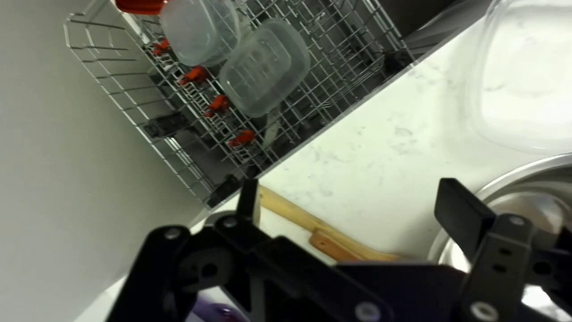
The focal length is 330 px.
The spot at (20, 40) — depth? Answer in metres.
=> 0.627 m.
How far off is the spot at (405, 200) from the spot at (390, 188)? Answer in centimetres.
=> 2.6 cm.
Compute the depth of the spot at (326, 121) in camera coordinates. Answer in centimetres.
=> 77.7 cm.
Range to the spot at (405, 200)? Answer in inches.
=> 17.0 in.
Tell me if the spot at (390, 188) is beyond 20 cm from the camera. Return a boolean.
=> True
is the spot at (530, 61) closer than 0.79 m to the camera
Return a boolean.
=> True
